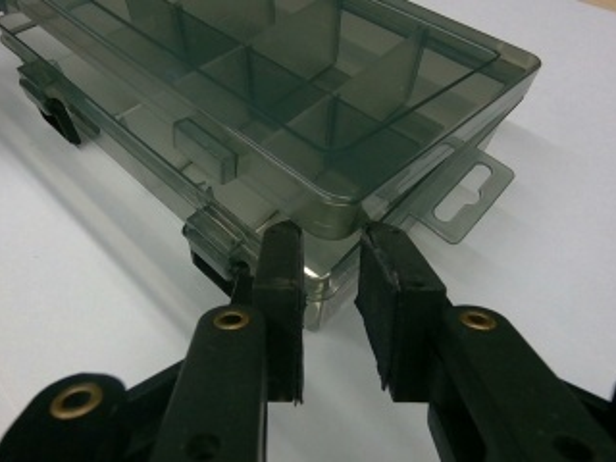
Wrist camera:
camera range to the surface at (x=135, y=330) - 15 centimetres
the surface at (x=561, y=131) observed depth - 21 centimetres
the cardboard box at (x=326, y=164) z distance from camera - not found
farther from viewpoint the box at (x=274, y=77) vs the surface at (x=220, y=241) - the box at (x=274, y=77)
